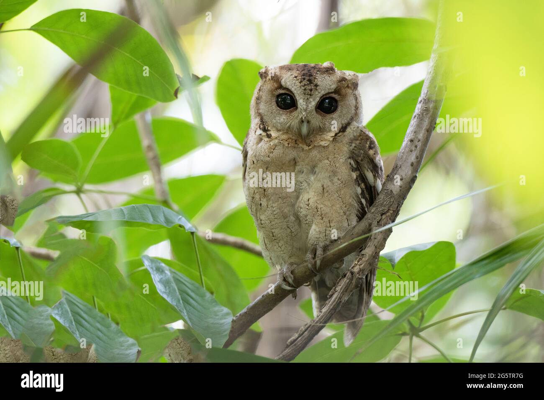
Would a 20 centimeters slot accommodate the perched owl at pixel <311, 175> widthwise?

yes

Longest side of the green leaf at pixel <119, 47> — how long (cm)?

10.3 centimeters end to end.

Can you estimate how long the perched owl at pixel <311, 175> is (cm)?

close to 23.3 centimeters

